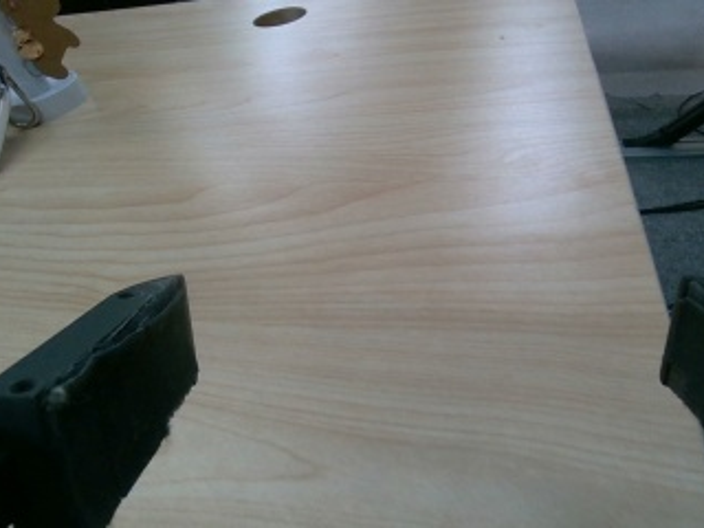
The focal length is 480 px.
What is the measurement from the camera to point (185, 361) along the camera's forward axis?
86mm

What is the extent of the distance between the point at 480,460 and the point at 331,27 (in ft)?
1.20

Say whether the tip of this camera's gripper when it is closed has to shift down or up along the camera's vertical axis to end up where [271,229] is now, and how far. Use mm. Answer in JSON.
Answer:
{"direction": "up", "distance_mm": 22}

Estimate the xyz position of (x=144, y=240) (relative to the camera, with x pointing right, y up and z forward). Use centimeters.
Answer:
(-9.5, 1.1, 22.8)

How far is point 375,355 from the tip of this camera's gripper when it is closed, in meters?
0.05

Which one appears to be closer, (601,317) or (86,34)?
(601,317)

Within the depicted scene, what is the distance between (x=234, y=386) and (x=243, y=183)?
11.9 centimetres

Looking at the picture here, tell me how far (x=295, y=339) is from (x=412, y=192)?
88 mm

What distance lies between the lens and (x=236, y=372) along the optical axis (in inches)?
6.43

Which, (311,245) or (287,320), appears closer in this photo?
(287,320)

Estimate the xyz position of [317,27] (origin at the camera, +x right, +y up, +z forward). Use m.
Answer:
(-0.028, 0.196, 0.398)

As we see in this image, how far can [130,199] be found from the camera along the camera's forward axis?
257mm

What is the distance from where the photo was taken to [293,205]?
22.5cm

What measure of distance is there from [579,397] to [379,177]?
0.14 metres

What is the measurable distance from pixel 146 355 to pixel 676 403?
0.13 meters

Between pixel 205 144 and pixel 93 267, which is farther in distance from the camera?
pixel 205 144

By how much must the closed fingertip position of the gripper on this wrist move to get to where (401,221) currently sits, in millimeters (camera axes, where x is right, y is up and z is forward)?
(4, 25, 91)

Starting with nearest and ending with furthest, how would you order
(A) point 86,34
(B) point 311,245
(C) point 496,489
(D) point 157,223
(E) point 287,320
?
(C) point 496,489, (E) point 287,320, (B) point 311,245, (D) point 157,223, (A) point 86,34

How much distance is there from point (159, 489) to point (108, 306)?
0.281 feet

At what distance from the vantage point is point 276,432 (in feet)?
0.47

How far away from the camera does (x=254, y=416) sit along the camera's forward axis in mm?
150

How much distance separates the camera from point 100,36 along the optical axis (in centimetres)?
49.1

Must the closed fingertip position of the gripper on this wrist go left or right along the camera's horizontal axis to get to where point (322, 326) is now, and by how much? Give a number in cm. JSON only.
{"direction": "left", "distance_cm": 2.8}

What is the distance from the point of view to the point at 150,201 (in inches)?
9.92

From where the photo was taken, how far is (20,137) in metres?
0.34

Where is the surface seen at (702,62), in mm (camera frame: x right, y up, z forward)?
(1199, 689, 1534)

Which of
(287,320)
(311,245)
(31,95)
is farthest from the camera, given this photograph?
(31,95)
